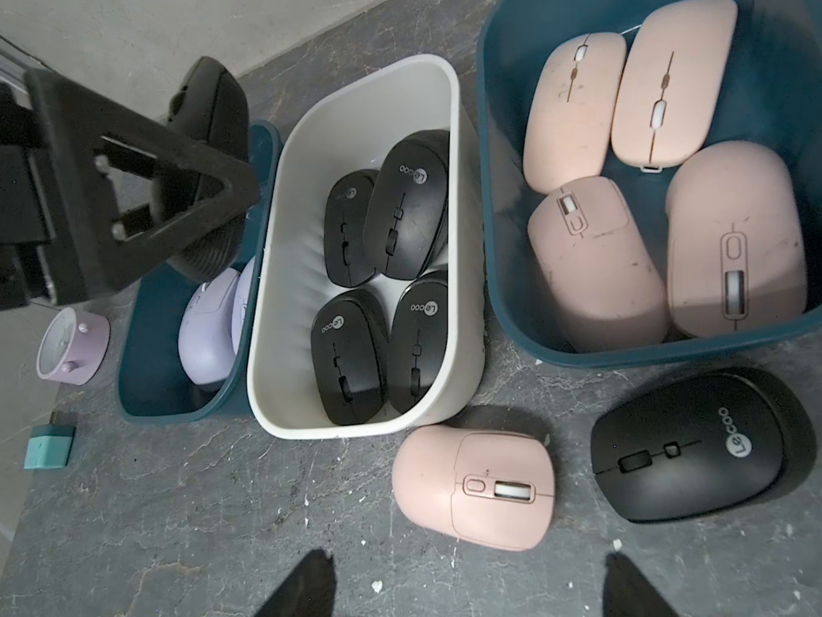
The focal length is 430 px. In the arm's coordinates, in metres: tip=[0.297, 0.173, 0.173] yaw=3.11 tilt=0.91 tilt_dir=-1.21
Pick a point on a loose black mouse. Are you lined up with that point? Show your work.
Loose black mouse: pixel (701, 447)
Where the gripper would land, going straight down: (607, 529)
Error right in the picture ≈ 0.050 m
Error up in the picture ≈ 0.035 m
Picture right, in the arm's axes = (cos(yaw), sin(yaw)) = (cos(3.11), sin(3.11)) = (-1.000, 0.032)
Picture up, in the arm's axes = (-sin(yaw), cos(yaw)) = (-0.032, -1.000)
Move = error right · picture right + error up · picture up = 0.050 · (-1.000, 0.032) + 0.035 · (-0.032, -1.000) = (-0.051, -0.033) m
New position = tip + move = (0.297, 0.173) + (-0.051, -0.033) = (0.246, 0.140) m
Length of the move = √((-0.051)² + (-0.033)²) = 0.061 m
Lined up (within 0.02 m)? 0.061 ≥ 0.02, so no
